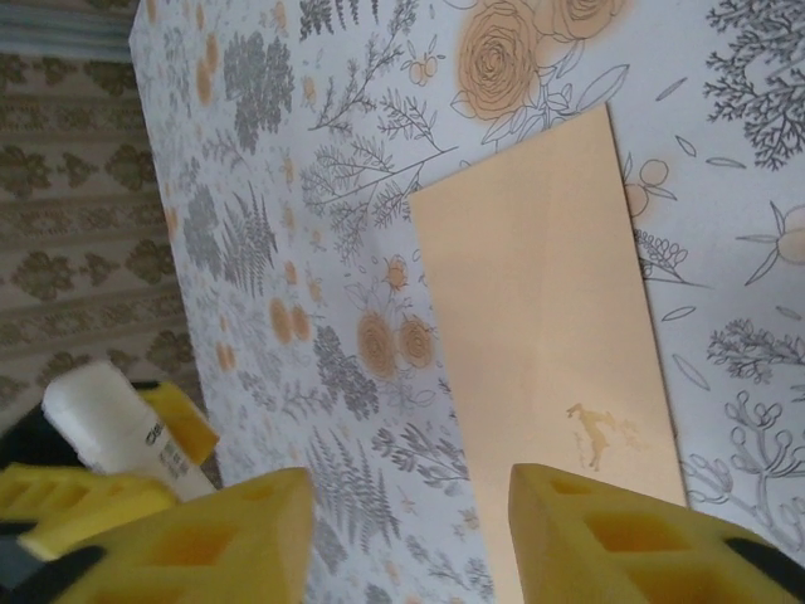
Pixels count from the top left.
Prompt: fingertips to the white glue stick at [116, 433] under 200 mm?
Response: yes

Prompt: What distance separates the envelope at [530, 257] from the camera? I need it in millimetres. Digits only.
Response: 191

Prompt: Move the end effector until it points at the envelope at [530, 257] — how far in each direction, sideways and vertical? I need it in millimetres. Digits only. Use signs: + is left and up.
Response: (-48, +6)

